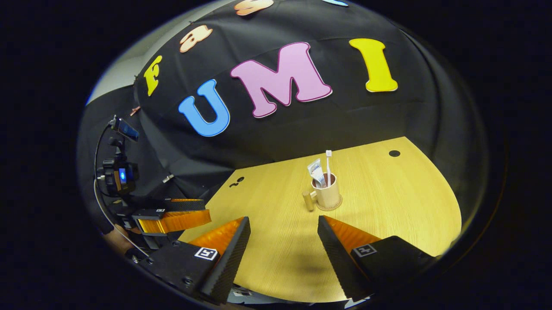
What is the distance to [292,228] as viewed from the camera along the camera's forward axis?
383 mm

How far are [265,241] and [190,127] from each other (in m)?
0.794

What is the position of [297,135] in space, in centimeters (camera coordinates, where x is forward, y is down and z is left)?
(65.6, -13.0, -10.5)

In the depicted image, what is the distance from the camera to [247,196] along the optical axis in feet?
2.113

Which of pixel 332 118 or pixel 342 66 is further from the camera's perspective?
pixel 332 118

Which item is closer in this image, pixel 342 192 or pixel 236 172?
pixel 342 192

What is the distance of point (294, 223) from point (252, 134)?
51.1 centimetres

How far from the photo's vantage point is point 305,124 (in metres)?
0.602

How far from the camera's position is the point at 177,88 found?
54.3cm

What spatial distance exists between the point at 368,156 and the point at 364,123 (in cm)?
17.0

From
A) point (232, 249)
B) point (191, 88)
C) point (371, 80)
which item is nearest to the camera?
point (232, 249)

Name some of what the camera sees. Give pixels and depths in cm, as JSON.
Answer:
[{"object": "crimped white toothpaste", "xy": [316, 171], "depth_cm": 38.1}, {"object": "stubby peg-like handle", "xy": [308, 200], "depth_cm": 37.6}, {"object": "thin round coaster", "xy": [330, 207], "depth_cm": 39.3}]

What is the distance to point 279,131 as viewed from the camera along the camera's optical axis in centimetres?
65.8

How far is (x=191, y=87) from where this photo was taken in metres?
0.538

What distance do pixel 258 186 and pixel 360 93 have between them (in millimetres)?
684

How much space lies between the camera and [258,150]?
0.775 metres

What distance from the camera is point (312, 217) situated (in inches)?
15.47

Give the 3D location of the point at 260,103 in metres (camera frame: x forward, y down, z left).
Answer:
(0.567, -0.275, 0.066)
